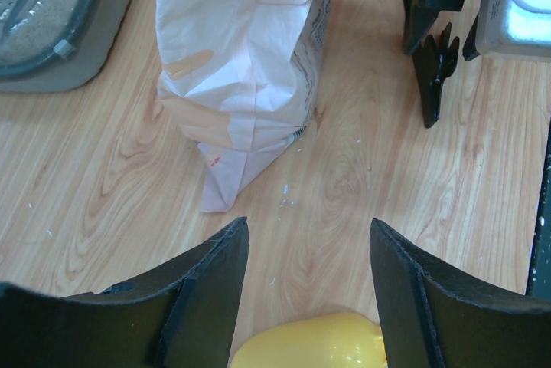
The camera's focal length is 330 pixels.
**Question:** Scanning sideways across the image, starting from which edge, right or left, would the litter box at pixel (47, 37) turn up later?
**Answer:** right

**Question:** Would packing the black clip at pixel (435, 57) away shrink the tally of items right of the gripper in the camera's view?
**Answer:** yes

